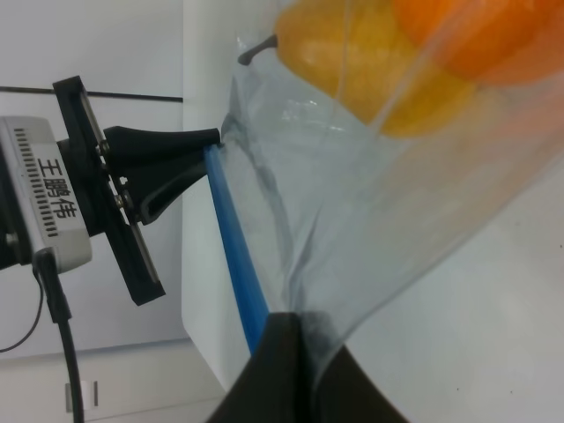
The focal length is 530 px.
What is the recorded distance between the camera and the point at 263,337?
0.103 meters

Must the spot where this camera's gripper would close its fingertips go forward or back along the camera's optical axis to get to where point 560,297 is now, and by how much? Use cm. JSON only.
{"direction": "forward", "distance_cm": 9.1}

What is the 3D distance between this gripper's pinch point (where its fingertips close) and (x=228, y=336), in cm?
44.5

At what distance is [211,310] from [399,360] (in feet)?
1.109

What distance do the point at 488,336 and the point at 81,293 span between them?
24.71 inches

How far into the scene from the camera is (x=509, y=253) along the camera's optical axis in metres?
0.231

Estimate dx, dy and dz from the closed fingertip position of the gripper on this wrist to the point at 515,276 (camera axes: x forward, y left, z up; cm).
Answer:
(10.9, -9.6, 0.4)

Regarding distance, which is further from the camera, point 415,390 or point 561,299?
point 415,390

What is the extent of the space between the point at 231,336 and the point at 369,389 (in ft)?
1.545

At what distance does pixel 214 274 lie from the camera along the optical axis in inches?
23.25

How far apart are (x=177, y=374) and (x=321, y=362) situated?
88.1 centimetres

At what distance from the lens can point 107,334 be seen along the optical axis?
78.4cm

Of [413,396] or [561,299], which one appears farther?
[413,396]

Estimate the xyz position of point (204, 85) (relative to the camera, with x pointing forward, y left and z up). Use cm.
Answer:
(61.0, 8.7, 14.8)

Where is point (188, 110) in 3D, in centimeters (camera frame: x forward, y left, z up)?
(67.5, 11.6, 13.2)

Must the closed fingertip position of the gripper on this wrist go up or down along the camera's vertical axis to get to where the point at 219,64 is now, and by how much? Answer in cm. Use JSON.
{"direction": "up", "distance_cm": 18.8}

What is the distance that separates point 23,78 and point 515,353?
24.53 inches

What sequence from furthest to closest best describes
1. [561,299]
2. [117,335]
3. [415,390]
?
[117,335]
[415,390]
[561,299]

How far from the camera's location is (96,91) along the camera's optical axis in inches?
26.82

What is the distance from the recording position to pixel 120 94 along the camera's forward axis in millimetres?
694

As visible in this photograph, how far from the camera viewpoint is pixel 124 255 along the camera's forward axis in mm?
302

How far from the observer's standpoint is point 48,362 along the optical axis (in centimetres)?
82.1

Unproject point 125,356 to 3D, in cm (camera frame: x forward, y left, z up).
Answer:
(86.9, 25.1, -23.0)

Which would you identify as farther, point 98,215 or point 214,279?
point 214,279

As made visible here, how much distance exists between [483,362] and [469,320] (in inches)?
0.77

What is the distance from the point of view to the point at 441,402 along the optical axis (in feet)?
0.884

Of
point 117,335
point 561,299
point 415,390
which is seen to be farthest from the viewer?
point 117,335
